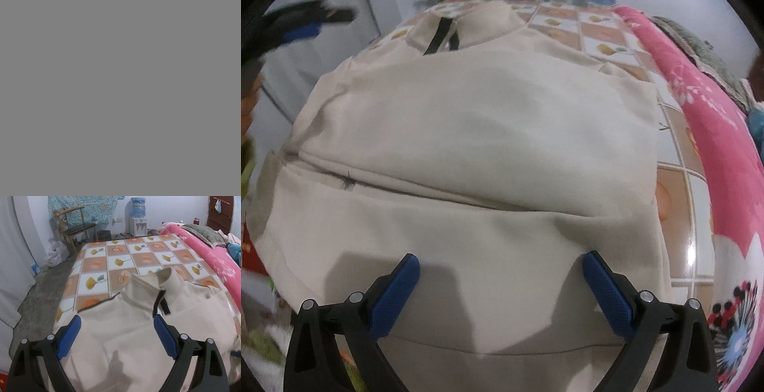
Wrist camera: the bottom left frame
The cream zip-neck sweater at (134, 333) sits 19.6 cm from the camera.
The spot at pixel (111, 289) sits 29.6 cm from the camera.
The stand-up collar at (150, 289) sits 21.9 cm from the camera.
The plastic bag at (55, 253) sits 121.9 cm from the camera.
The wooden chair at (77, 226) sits 114.6 cm from the camera.
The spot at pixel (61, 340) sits 6.6 cm from the camera.
